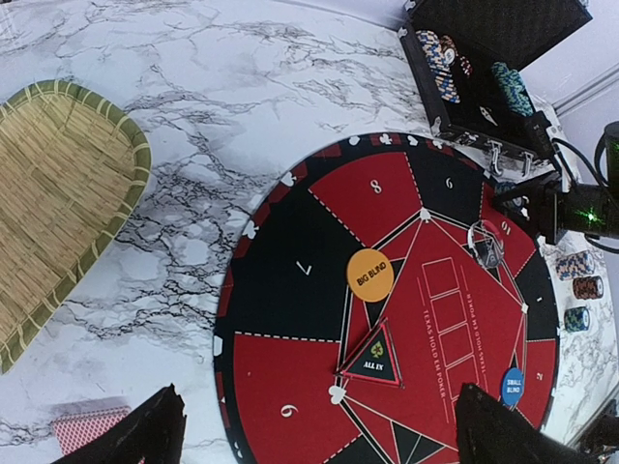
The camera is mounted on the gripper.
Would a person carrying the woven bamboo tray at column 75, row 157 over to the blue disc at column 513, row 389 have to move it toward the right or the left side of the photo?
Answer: right
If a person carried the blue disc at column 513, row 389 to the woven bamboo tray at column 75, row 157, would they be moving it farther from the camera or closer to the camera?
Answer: closer
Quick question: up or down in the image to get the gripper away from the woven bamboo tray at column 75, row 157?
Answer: down
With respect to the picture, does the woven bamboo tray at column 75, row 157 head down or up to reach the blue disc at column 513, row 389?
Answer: down
